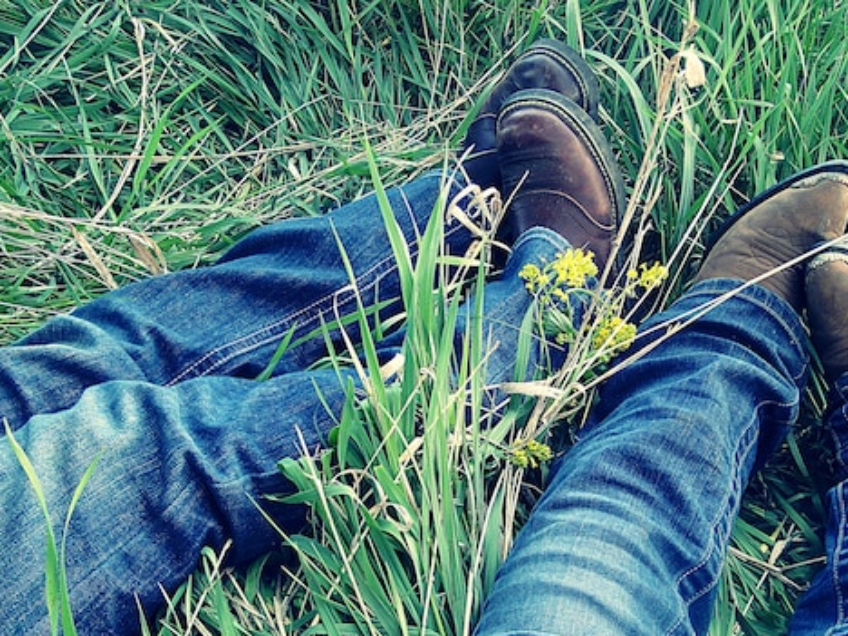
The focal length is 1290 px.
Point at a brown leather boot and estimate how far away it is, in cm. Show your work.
Position in the image: (558, 173)
Edges: (519, 93), (604, 267)
Span in pixels = √((604 − 519)² + (267 − 93)²) = 194 px
Actual span ≈ 15.3 cm
Depth = focal length × actual span ÷ span in pixels = 1290 × 15.3 ÷ 194 = 101.7 cm
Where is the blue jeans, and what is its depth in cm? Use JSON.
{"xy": [651, 597], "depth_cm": 74.7}
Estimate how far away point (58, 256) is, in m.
0.998
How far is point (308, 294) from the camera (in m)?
0.913
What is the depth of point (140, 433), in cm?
78.9
